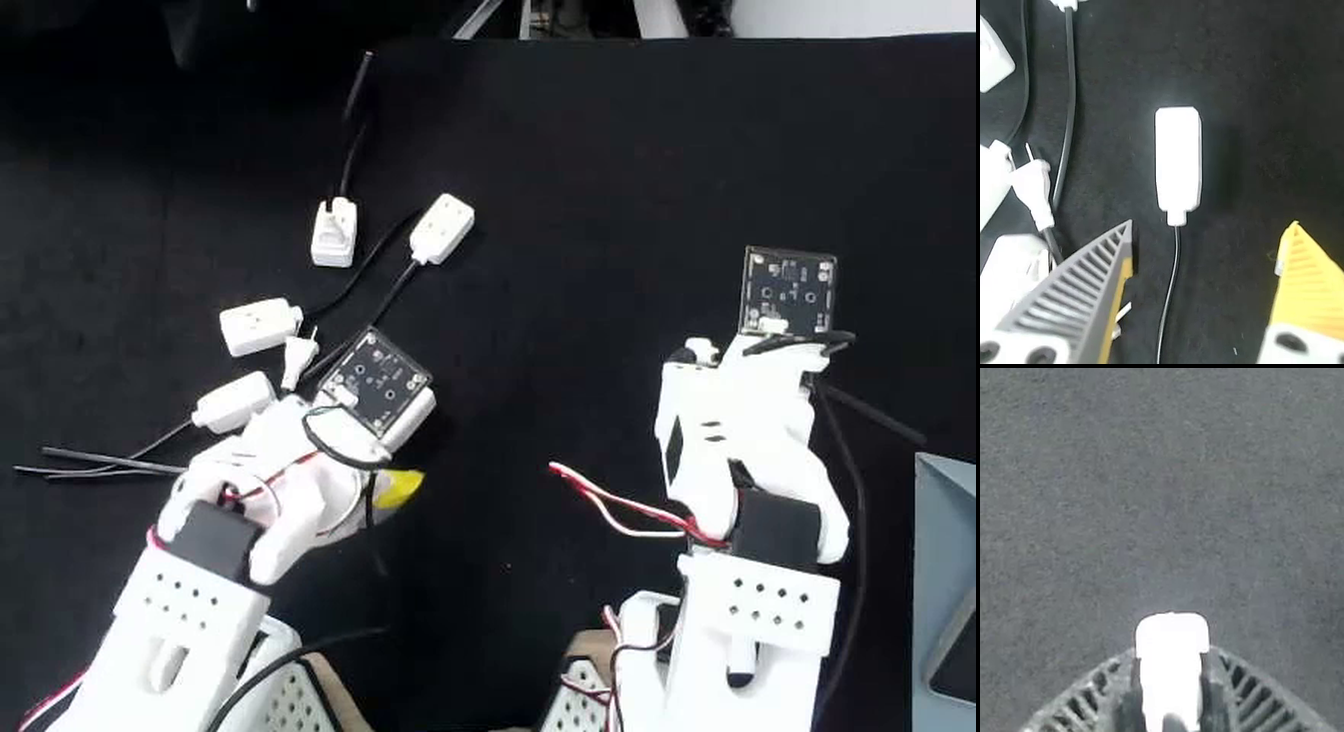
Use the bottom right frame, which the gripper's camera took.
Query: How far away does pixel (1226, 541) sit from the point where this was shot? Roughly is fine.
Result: 25 cm
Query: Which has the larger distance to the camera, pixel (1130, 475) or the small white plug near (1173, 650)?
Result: Pixel (1130, 475)
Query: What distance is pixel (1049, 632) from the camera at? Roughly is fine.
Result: 24 cm
